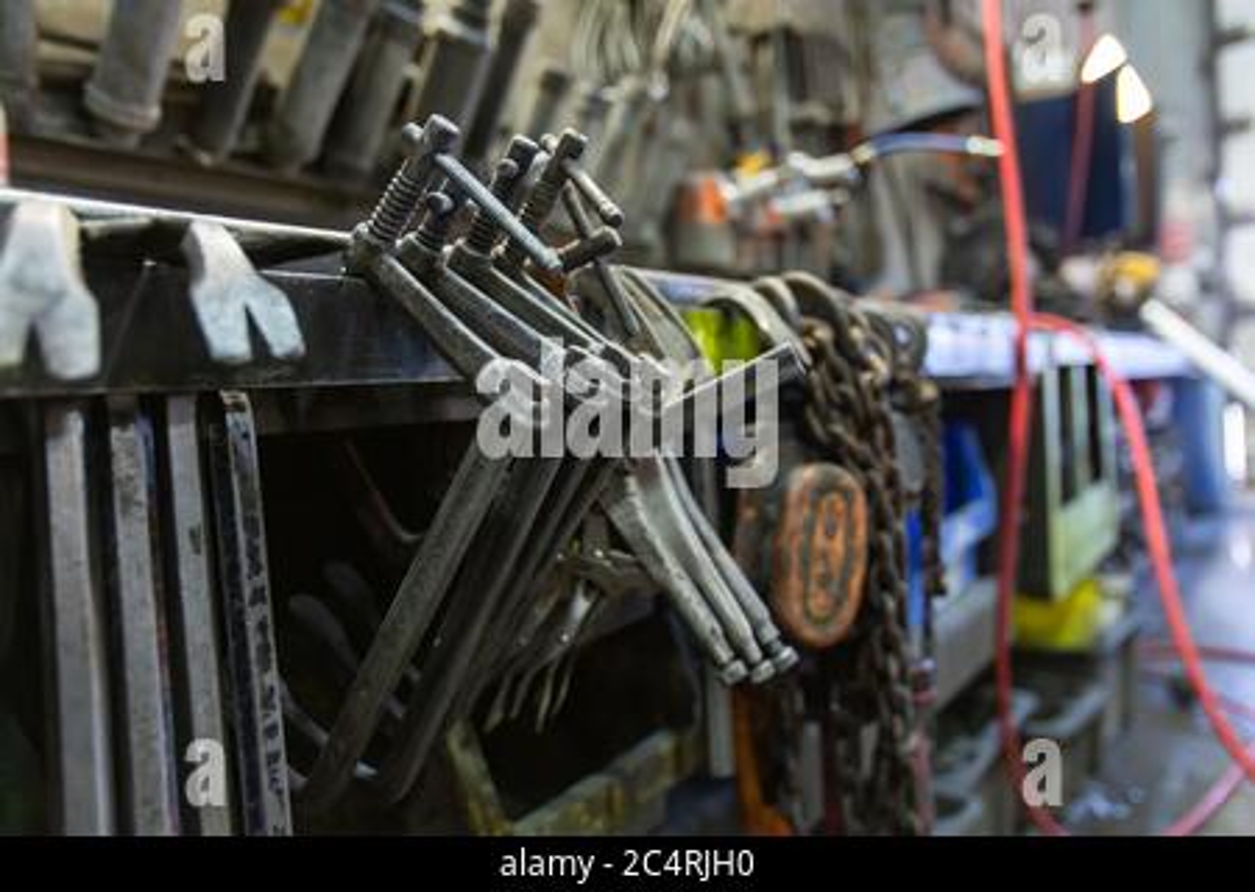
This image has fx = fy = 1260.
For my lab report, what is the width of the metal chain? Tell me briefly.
That'd be about 4.7 cm.
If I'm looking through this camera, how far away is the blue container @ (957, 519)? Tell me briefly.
It's roughly 137.3 cm from the lens.
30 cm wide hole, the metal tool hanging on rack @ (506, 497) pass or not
Yes
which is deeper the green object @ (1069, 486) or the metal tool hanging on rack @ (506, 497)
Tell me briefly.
The green object is farther.
